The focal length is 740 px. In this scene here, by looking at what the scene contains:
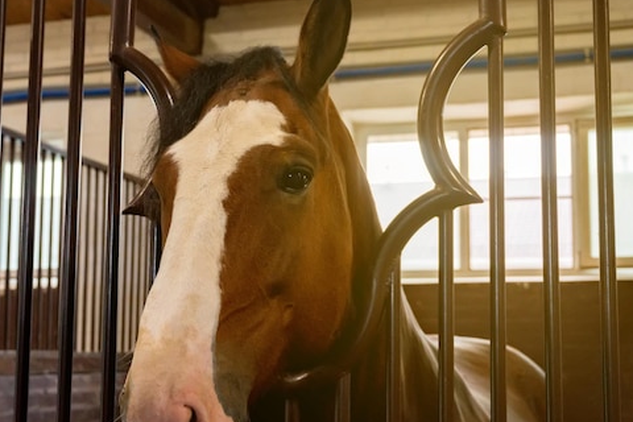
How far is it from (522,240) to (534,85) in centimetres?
104

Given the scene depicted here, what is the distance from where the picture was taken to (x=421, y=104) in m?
0.88

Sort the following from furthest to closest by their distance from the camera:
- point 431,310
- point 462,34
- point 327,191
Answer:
point 431,310
point 327,191
point 462,34

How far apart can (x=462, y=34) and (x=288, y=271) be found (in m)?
0.35

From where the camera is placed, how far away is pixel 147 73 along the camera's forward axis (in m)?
0.97

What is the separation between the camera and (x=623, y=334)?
428 centimetres

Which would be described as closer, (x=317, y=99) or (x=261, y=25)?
(x=317, y=99)

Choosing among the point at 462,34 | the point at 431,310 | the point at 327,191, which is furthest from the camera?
the point at 431,310

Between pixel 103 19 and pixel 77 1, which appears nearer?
pixel 77 1

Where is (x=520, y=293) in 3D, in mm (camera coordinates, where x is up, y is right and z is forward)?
(-479, 1181, 4317)

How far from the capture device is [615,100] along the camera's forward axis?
200 inches

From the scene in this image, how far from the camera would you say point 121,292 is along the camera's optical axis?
15.1ft

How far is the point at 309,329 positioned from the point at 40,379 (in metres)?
2.76

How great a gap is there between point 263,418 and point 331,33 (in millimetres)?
590

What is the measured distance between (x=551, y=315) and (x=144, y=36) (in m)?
5.16

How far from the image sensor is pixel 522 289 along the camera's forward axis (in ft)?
14.1

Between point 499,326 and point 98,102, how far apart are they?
5204 mm

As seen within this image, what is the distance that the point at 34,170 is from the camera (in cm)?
97

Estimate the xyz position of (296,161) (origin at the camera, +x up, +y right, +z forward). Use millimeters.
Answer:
(63, -26, 943)

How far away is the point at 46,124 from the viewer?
563 cm

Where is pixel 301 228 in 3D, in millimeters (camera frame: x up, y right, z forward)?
(-23, -20, 962)

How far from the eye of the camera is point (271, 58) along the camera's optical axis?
108 cm

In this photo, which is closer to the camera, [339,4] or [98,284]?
[339,4]
